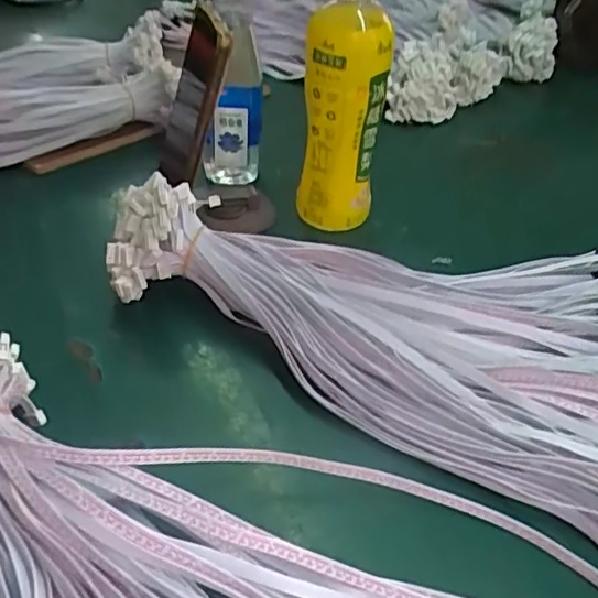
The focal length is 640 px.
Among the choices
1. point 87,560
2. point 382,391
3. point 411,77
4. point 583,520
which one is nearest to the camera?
point 87,560

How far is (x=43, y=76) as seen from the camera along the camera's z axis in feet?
2.32

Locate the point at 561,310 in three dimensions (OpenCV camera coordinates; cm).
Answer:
(19.1, 0.8, 46.3)

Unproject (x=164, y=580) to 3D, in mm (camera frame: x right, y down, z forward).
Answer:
(-59, 123, 278)

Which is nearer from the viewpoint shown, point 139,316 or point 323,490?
point 323,490

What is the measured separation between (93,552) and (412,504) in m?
0.17

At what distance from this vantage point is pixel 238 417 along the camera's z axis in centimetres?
39.0

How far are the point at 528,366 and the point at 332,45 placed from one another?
0.26 m

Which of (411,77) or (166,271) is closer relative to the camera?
(166,271)

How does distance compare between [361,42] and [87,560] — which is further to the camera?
[361,42]

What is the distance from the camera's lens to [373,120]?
1.629ft

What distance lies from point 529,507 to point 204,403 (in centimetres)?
19.8

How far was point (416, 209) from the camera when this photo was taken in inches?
22.71

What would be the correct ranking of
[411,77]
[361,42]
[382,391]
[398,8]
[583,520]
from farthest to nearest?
[398,8] > [411,77] > [361,42] > [382,391] > [583,520]

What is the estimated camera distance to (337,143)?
1.648 ft

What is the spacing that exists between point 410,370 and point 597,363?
125 mm

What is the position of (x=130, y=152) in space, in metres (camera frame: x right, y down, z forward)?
(-0.174, -0.151, 0.673)

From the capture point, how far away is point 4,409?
0.34 metres

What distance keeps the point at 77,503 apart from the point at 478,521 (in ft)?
0.68

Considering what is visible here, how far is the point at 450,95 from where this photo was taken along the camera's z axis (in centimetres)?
72.5

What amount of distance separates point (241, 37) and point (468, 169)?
10.00 inches

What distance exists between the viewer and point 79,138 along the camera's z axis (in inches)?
25.25

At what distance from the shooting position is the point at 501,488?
1.165ft
